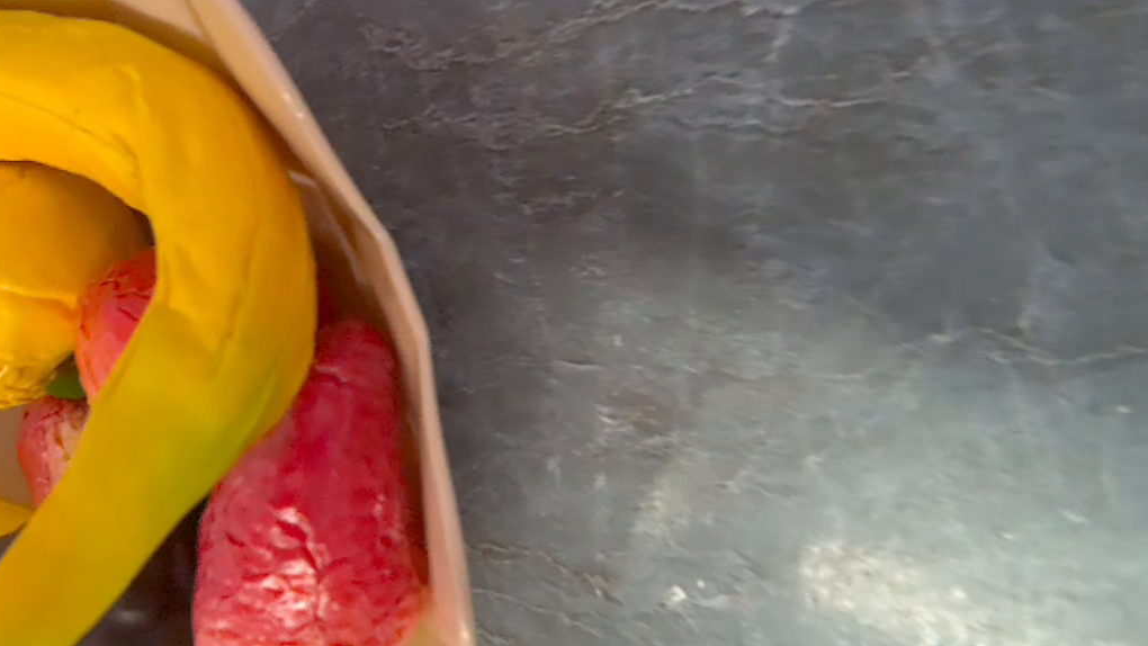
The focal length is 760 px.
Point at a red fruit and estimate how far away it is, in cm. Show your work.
Location: (310, 584)
Edge pixels: (204, 517), (416, 517)
Size in pixels = 416 - 204 = 212 px
Actual size ≈ 3.7 cm
Depth = focal length × actual size / size in pixels = 760 × 3.7 / 212 = 13.3 cm
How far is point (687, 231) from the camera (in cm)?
15.2
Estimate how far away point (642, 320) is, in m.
0.16
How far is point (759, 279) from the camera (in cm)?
14.7
